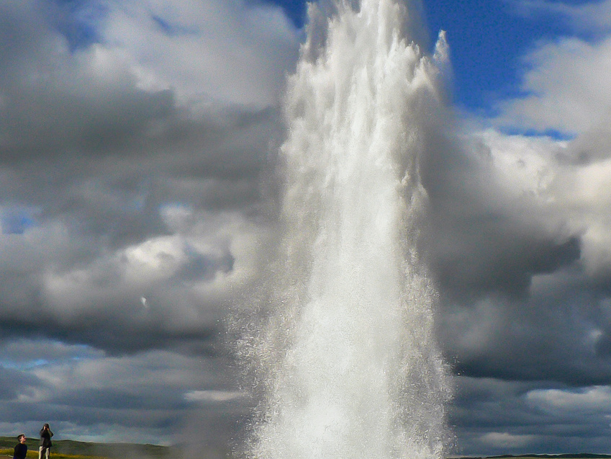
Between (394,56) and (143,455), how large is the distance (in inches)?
1868

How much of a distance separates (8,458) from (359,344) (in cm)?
4118

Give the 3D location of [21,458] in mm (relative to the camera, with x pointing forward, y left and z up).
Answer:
(25825, 8984, -7263)

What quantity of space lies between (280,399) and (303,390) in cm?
69

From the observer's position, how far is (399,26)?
76.7 feet

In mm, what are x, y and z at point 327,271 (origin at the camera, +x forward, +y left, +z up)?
(22025, -629, -1163)

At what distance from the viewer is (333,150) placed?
2360cm

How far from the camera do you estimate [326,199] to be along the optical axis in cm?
2318

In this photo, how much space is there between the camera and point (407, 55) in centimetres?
2298

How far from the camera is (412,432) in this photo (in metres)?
19.7

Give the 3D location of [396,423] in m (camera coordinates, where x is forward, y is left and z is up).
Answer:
(19.85, -2.34, -4.90)

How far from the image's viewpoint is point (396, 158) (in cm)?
2239

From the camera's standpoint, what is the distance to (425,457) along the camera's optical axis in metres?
19.5

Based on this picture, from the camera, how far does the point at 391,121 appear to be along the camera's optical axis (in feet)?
74.4

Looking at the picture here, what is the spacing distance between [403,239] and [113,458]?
61225mm

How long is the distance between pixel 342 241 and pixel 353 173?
210 cm

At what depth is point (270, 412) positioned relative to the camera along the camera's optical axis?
69.0 feet

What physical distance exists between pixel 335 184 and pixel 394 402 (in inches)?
262
